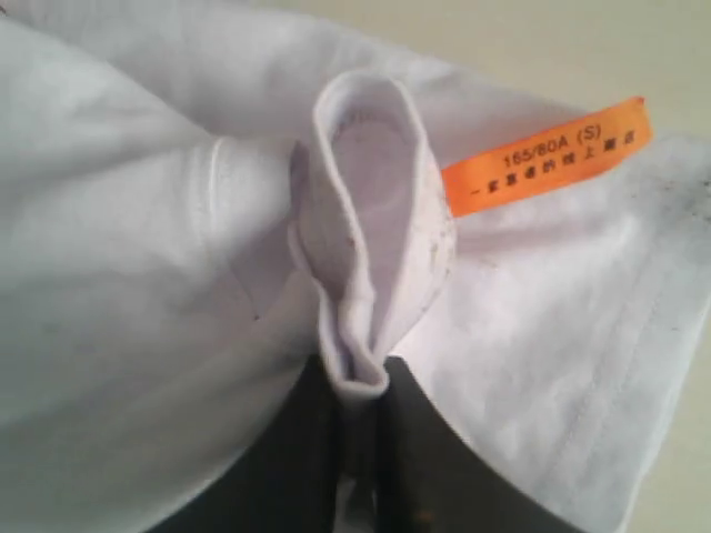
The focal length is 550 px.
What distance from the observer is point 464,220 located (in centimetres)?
16.8

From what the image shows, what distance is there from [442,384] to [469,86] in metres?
0.092

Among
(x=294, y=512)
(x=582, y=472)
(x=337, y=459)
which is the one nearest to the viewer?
(x=294, y=512)

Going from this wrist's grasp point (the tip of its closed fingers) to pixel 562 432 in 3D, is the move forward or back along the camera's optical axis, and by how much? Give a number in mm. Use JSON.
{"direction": "forward", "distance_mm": 38}

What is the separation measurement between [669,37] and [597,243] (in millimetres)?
66

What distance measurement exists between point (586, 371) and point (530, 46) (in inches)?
3.92

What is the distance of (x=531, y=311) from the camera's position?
16.6cm

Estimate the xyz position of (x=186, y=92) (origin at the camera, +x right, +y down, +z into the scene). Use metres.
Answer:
(-0.054, -0.049, 0.179)

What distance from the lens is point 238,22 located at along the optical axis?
0.179 meters

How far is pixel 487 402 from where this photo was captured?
16.3cm

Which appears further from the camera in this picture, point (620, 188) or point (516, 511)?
point (620, 188)

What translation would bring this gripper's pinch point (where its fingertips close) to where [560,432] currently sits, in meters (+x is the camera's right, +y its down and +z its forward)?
(0.060, 0.022, 0.038)

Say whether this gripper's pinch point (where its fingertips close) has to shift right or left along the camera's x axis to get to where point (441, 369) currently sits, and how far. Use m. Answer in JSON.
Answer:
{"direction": "right", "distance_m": 0.027}

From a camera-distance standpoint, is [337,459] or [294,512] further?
[337,459]

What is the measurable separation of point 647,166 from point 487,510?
135mm

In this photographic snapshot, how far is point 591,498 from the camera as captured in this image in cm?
15.4

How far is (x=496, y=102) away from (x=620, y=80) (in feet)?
0.121

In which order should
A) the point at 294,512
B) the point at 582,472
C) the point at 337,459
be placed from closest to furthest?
1. the point at 294,512
2. the point at 337,459
3. the point at 582,472

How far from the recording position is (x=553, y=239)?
16.6 centimetres

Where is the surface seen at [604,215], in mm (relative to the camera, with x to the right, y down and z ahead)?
(75, -8, 165)

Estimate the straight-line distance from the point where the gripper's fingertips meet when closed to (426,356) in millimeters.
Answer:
50

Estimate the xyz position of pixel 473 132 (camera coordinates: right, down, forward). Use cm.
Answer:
(3.7, -3.5, 17.0)

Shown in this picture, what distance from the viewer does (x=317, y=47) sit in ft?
0.580

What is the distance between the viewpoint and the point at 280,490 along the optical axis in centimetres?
6.9

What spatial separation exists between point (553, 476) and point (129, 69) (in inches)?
7.09

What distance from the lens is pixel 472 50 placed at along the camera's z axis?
172 millimetres

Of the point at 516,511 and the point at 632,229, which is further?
the point at 632,229
